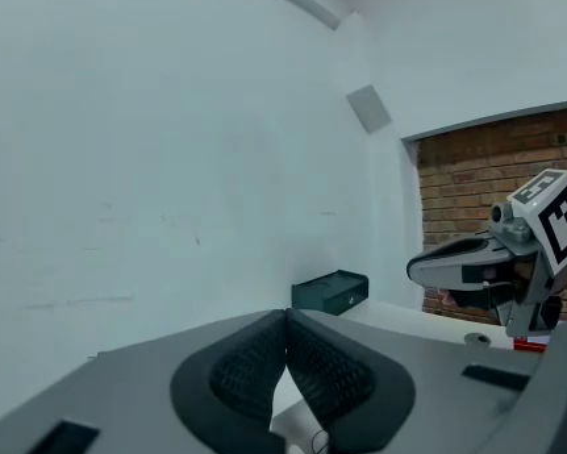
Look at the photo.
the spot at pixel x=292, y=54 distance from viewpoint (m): 0.65
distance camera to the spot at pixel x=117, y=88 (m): 0.34
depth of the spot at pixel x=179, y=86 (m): 0.43
